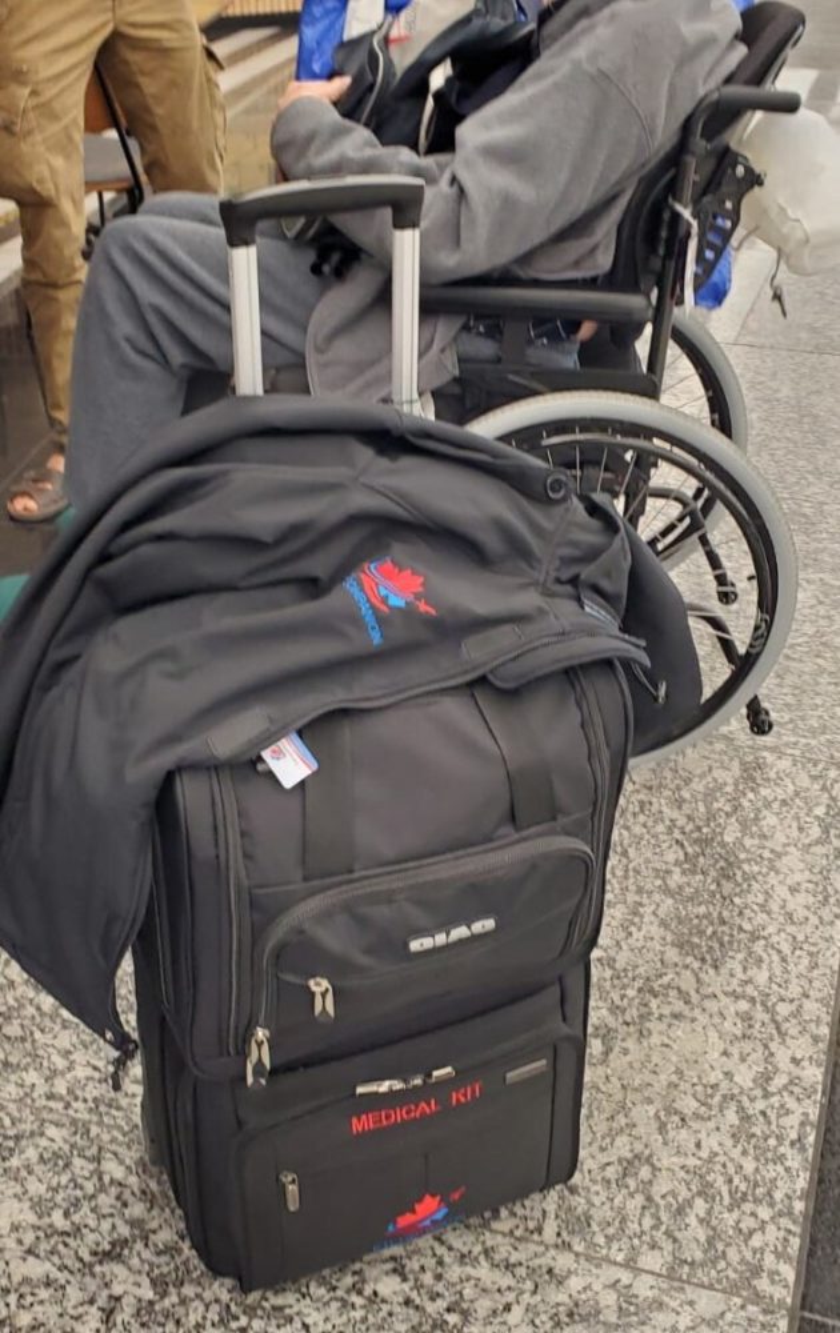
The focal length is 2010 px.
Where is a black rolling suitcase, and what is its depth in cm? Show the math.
Position in the image: (375, 939)
Opposite edges: (319, 1267), (415, 187)
Apparent size = √((415 − 319)² + (1267 − 187)²) = 1084 px
True size ≈ 102.3 cm
Distance from the camera = focal length × true size ÷ apparent size = 2010 × 102.3 ÷ 1084 = 189.7 cm
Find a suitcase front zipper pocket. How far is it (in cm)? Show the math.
Position in the image: (416, 941)
Opposite edges: (254, 1005), (592, 872)
Apparent size = √((592 − 254)² + (1005 − 872)²) = 363 px
True size ≈ 33.7 cm
Distance from the camera = focal length × true size ÷ apparent size = 2010 × 33.7 ÷ 363 = 186.6 cm
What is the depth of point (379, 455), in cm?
199.4
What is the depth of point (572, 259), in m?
2.437
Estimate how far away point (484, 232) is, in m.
2.333
